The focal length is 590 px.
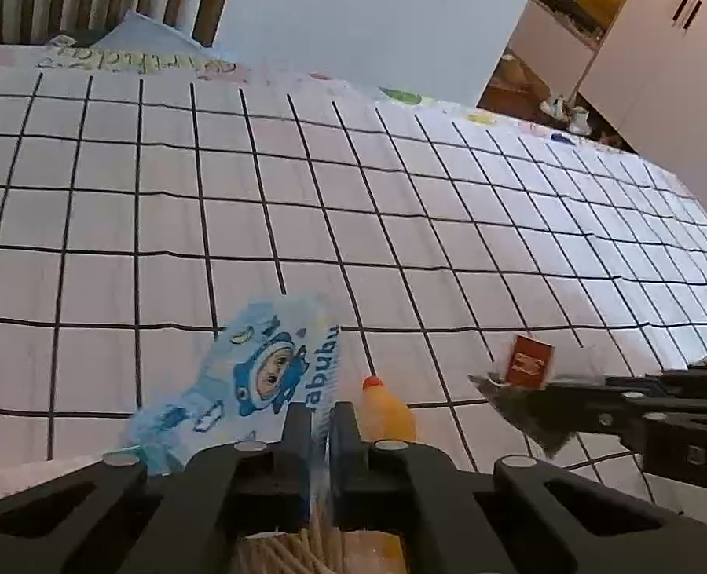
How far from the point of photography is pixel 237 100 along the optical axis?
0.417m

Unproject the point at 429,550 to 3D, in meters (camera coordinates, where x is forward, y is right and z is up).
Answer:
(0.071, 0.010, -0.034)

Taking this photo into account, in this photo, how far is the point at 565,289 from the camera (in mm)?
400

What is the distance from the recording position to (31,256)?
265 millimetres

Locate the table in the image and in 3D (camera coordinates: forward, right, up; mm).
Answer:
(183, 192), at (334, -100, 55)

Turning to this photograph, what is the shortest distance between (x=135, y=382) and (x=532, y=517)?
0.206 metres

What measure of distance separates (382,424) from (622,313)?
0.823ft

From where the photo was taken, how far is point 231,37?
3.586 ft

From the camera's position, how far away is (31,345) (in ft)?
0.768

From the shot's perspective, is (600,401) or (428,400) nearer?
(600,401)

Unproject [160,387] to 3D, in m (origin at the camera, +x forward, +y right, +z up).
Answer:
(0.247, -0.084, -0.044)

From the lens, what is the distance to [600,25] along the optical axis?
7.940 feet

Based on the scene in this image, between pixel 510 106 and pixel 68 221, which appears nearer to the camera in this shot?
pixel 68 221

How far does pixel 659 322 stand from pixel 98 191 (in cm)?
40.9

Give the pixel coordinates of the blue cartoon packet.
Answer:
(249, 382)

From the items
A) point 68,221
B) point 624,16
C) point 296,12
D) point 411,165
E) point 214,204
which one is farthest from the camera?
point 624,16

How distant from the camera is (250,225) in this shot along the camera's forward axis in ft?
1.097

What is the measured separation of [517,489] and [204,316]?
219 millimetres

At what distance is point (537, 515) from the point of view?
0.253 ft
